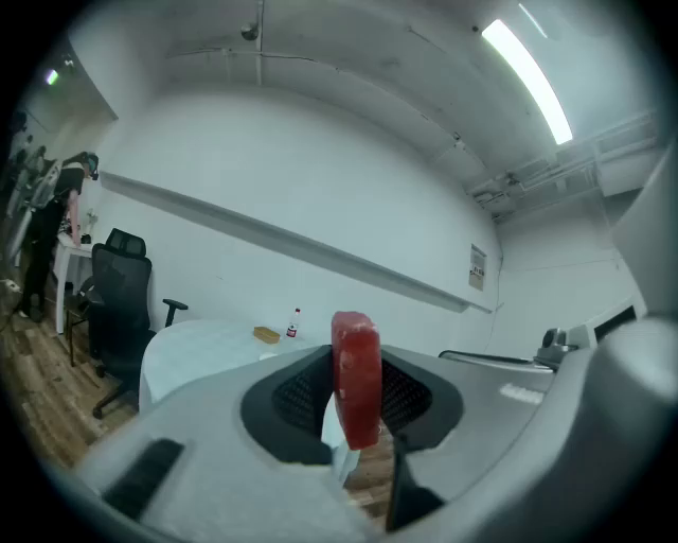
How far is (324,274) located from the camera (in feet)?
4.530

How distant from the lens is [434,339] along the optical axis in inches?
64.86

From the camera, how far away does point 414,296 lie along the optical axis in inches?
64.02

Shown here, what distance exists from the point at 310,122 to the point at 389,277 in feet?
6.068

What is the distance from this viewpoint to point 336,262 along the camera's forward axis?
142.1 centimetres

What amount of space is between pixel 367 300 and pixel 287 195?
1.151 metres

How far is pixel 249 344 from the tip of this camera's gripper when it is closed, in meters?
0.921

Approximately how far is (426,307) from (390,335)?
0.555 m

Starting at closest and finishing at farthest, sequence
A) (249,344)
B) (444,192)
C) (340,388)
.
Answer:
(340,388), (249,344), (444,192)

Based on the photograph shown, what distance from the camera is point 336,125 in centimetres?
141.2

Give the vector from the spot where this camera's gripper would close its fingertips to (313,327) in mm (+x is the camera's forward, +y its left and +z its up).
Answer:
(1186, 245, -428)

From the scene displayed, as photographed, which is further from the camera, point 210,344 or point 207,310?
point 207,310

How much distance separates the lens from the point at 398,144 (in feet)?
5.383

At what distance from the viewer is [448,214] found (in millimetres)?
1744

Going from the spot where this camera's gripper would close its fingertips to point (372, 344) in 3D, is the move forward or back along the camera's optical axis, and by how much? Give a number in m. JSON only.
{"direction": "back", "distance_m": 0.028}

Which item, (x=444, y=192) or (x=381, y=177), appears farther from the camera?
(x=444, y=192)

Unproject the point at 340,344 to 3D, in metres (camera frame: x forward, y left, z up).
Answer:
(0.082, 0.000, -0.040)

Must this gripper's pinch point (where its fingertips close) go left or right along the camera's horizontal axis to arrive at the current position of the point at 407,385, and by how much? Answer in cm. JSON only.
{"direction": "right", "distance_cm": 2.4}

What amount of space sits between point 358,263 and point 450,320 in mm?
1444

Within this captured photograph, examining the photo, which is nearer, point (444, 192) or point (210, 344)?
point (210, 344)

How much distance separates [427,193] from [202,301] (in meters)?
2.539

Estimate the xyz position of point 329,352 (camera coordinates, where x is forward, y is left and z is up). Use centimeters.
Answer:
(9.6, 0.7, -5.3)

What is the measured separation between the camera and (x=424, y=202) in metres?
1.626

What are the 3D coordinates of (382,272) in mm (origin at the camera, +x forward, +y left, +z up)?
(1543, -411, -18)

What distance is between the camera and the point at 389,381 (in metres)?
0.077

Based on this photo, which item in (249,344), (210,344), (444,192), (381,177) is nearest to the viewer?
(210,344)

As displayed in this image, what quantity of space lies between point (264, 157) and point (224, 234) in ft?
2.535
